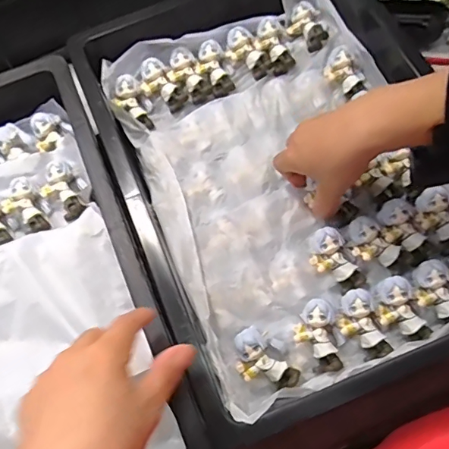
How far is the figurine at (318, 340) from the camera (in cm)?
40.0
